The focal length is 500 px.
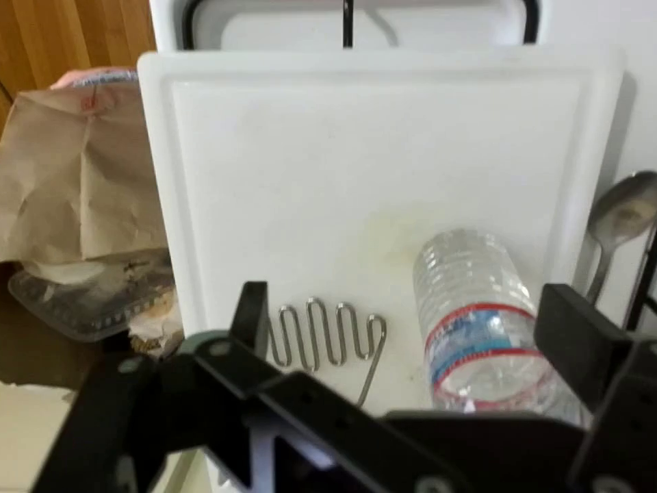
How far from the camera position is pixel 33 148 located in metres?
0.613

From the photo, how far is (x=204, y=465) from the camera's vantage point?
2.197ft

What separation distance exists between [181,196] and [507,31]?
0.235m

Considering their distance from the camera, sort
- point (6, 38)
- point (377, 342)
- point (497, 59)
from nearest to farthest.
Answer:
1. point (497, 59)
2. point (377, 342)
3. point (6, 38)

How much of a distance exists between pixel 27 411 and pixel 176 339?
511 millimetres

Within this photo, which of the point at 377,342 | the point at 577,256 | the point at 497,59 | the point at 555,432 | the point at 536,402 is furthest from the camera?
the point at 377,342

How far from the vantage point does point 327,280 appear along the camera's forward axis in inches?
14.37

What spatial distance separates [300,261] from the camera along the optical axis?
1.183 feet

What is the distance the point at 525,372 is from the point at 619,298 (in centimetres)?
22.2

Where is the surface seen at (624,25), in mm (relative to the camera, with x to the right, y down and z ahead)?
(168, -126, 294)

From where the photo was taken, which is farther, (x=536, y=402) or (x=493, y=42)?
(x=493, y=42)

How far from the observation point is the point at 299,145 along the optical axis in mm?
324

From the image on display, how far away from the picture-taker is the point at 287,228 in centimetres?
35.0

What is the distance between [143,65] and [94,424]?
0.905ft

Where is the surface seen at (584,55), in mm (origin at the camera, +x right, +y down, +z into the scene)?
(141, -106, 285)

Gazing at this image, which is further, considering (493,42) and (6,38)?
(6,38)

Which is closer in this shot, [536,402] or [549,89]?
[536,402]

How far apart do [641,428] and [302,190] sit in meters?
0.269

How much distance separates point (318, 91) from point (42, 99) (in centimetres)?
59.5

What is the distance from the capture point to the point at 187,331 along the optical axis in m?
0.403

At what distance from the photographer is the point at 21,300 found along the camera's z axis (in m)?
0.594

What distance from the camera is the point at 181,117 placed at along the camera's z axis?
1.063 feet

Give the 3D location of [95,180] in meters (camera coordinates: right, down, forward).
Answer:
(-0.268, -0.076, 0.565)
